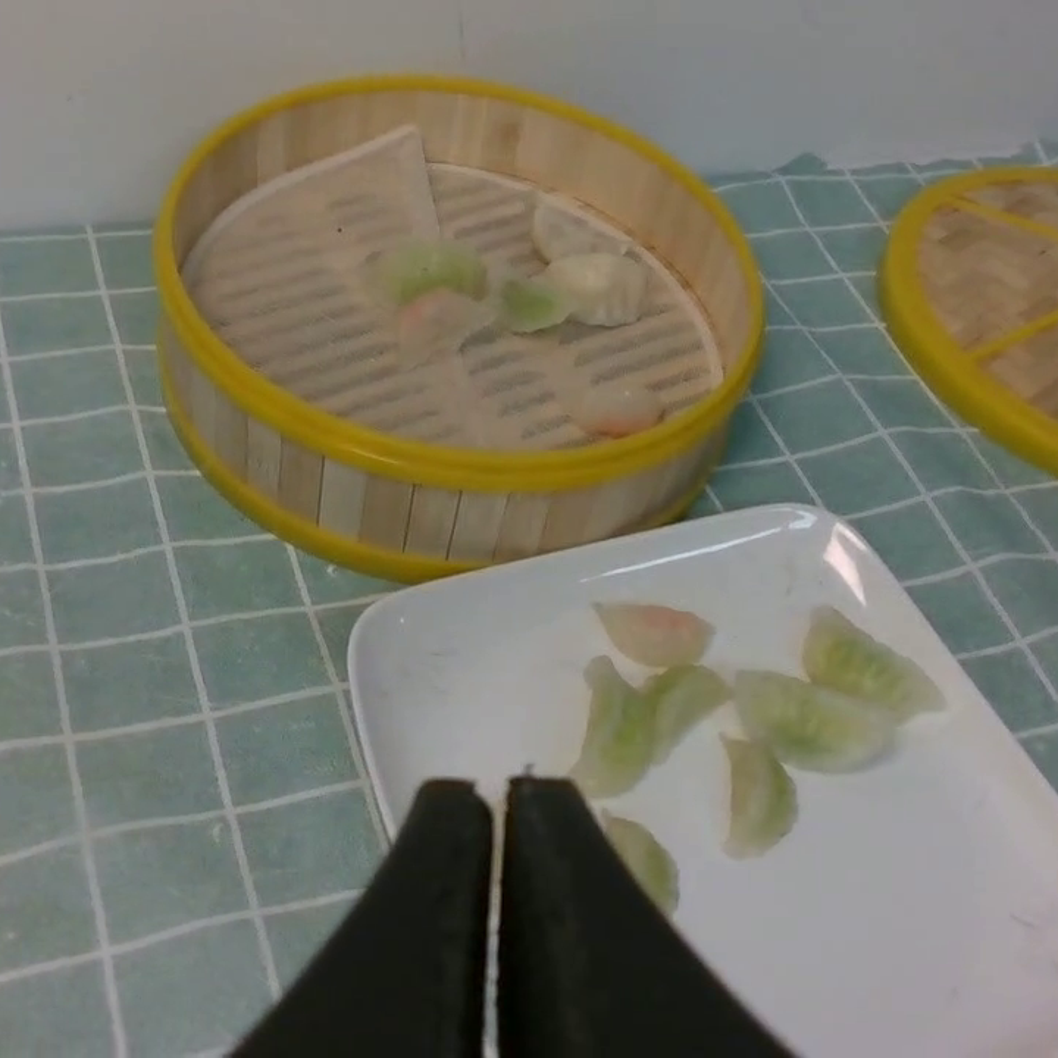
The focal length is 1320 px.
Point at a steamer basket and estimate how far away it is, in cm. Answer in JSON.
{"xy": [413, 509], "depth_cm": 50.0}
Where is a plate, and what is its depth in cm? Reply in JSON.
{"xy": [929, 930], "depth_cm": 46.0}
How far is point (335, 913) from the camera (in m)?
0.437
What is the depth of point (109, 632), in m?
0.495
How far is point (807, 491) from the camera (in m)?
0.602
